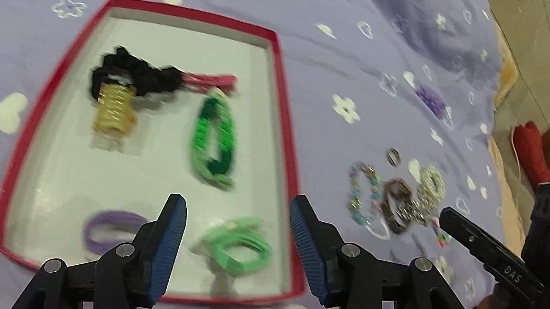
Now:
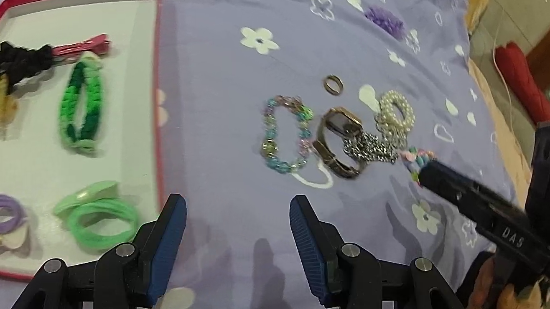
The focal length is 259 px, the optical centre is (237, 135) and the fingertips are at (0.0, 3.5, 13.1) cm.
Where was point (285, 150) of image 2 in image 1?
[363, 207]
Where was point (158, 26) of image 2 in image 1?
[283, 81]
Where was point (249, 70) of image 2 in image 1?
[339, 136]
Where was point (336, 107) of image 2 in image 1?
[397, 177]
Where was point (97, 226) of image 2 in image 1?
[236, 253]
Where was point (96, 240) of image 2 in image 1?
[235, 265]
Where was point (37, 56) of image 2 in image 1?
[167, 78]
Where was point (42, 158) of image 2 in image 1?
[171, 182]
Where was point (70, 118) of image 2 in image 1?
[205, 150]
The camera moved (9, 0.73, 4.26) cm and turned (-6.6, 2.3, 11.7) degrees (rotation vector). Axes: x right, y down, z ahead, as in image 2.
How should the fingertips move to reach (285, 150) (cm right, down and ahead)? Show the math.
Match in image 1: (363, 207)
Lens distortion: too large to triangulate
Depth by eye ≈ 20.3 cm
Right of the camera = (x - centre x) * depth / focal length = (285 - 237) * 20.3 / 259 = 3.8 cm
Down from the camera = (y - centre y) * depth / focal length = (150 - 135) * 20.3 / 259 = 1.2 cm
From the fingertips = (right, down, depth) - fingertips = (3.8, 1.2, 20.3) - (0.0, 3.5, 13.1) = (3.8, -2.3, 7.2) cm
Is that point where the fingertips would close? no
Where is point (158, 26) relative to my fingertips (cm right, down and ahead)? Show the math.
Match in image 1: (283, 81)
Lens distortion: too large to triangulate
Depth by eye ≈ 21.5 cm
Right of the camera ≈ -7.3 cm
Down from the camera ≈ -10.1 cm
From the fingertips = (right, down, depth) - fingertips = (-7.3, -10.1, 21.5) - (0.0, 3.5, 13.1) = (-7.3, -13.6, 8.4) cm
Is that point where the fingertips would close? no
